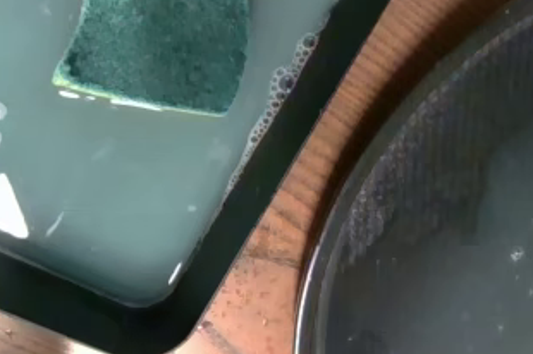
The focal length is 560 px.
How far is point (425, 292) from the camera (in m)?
0.279
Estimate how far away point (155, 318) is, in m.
0.252
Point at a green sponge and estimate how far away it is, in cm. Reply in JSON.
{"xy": [155, 2], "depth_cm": 18.5}
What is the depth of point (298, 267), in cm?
26.8
